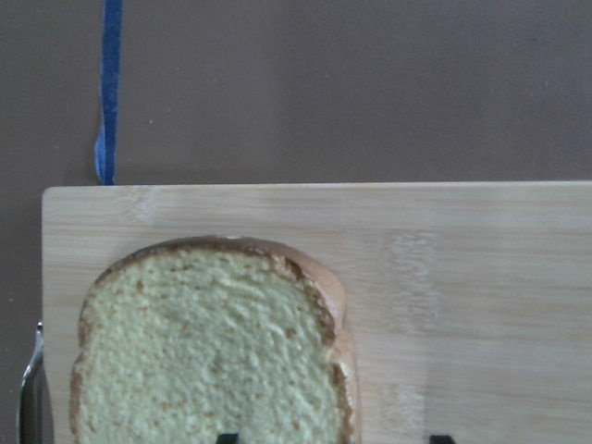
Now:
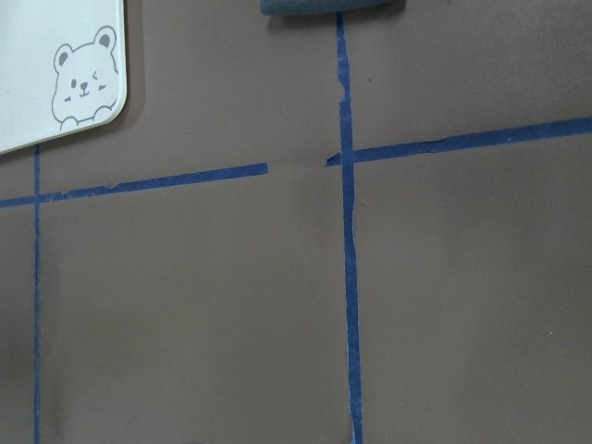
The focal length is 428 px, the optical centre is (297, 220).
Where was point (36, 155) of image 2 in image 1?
out of view
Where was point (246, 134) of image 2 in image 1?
out of view
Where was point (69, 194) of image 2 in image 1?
out of view
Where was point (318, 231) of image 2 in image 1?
out of view
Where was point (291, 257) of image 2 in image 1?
out of view
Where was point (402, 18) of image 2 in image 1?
out of view
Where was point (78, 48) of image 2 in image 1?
out of view
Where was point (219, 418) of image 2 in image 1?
out of view
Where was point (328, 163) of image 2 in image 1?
out of view
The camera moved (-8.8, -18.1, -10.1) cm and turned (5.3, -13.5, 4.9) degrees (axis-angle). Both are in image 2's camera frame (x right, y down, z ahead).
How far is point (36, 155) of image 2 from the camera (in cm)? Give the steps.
In image 1: out of view, so can't triangulate
Depth ≈ 51.9 cm
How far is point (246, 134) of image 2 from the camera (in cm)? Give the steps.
In image 1: out of view, so can't triangulate
Depth ≈ 38.2 cm
